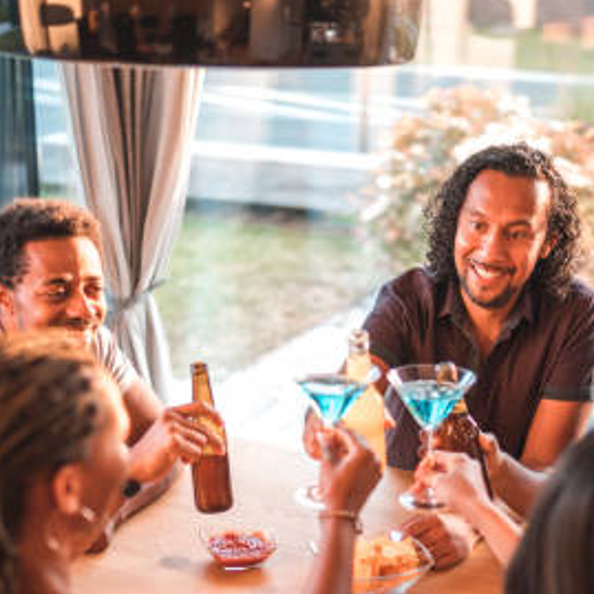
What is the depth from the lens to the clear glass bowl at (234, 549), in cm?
181.6
